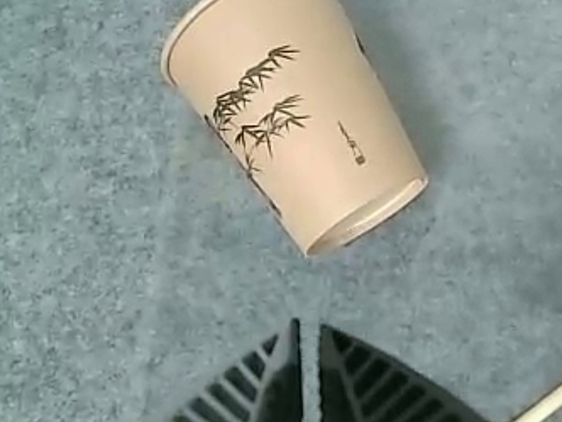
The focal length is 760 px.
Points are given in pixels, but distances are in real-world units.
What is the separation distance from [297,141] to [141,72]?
0.12 meters

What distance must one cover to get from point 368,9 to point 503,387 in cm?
16.5

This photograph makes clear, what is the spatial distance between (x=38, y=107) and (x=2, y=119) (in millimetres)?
17

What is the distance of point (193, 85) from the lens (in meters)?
0.28

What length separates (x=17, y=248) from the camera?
341 millimetres

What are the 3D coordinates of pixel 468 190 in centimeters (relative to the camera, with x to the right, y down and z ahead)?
(7.3, -0.8, 29.5)

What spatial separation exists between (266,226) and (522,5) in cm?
13.8

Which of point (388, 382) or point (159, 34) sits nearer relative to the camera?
point (388, 382)

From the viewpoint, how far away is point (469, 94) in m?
0.30

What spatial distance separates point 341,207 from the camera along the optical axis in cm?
25.1

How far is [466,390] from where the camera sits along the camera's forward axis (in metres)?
0.28

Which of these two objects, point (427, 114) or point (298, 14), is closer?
point (298, 14)

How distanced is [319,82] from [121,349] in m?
0.14

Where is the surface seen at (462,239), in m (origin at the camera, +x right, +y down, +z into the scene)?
(0.070, 0.011, 0.291)

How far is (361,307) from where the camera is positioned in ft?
0.97

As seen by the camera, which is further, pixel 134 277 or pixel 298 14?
pixel 134 277

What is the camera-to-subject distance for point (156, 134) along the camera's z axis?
0.34m

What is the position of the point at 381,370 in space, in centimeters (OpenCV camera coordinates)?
(1.6, 2.5, 11.8)

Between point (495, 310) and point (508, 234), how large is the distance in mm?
30

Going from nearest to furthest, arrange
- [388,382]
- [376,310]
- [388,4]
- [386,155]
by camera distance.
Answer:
[388,382]
[386,155]
[376,310]
[388,4]

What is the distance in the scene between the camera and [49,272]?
1.096 ft

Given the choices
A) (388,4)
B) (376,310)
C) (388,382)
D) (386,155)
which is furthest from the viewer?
(388,4)

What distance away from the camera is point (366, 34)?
0.32m
